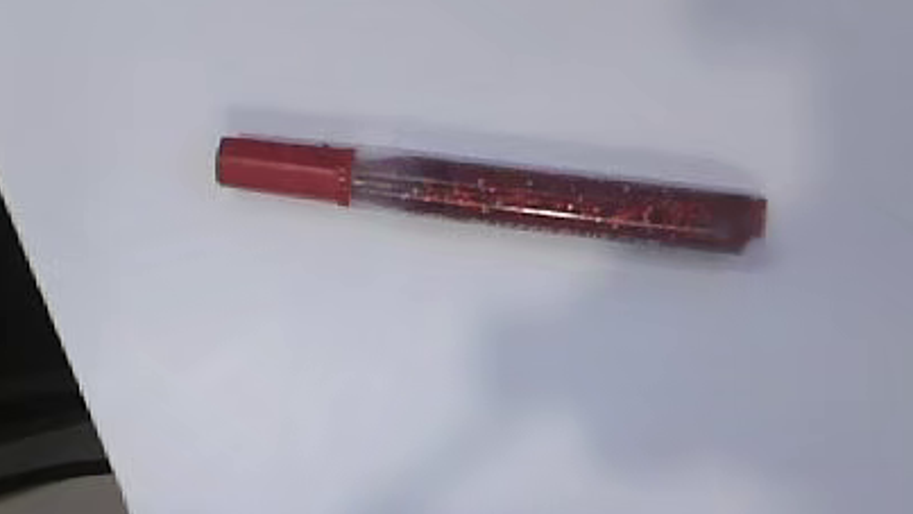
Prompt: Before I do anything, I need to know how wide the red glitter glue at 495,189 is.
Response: About 0.014 metres across.

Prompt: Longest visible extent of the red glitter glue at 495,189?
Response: close to 0.130 metres

